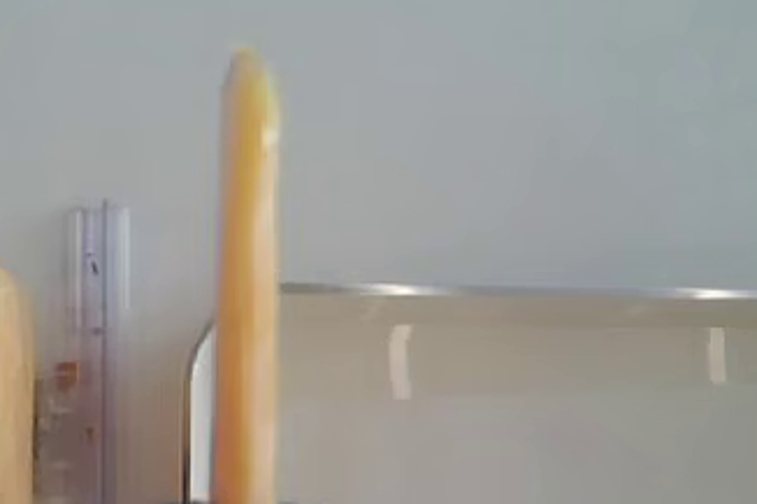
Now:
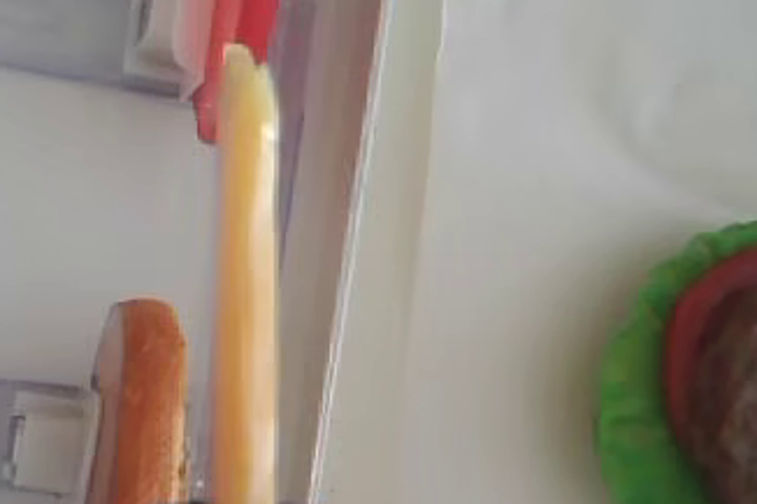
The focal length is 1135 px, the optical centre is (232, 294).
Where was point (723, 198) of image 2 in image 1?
out of view
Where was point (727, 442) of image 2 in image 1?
out of view
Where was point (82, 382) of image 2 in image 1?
out of view
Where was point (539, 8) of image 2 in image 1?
out of view
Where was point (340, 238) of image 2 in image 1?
out of view
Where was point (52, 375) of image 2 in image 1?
out of view
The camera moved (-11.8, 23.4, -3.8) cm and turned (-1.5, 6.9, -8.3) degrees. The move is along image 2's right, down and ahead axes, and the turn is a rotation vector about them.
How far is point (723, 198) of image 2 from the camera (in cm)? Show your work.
In image 1: out of view, so can't triangulate
Depth ≈ 39.8 cm
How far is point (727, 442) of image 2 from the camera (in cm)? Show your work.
In image 1: out of view, so can't triangulate
Depth ≈ 35.0 cm
